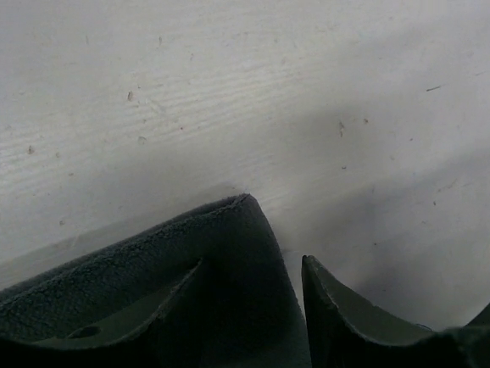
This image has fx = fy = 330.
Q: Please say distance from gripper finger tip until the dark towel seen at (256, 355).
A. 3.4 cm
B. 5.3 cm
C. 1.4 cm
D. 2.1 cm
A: B
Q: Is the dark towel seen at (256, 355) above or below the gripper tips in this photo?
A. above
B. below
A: B
